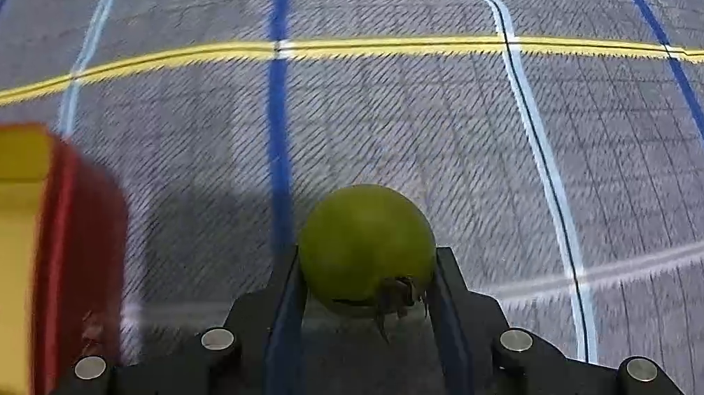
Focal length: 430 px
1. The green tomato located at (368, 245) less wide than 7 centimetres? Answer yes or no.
yes
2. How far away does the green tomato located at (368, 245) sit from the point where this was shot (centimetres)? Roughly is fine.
9
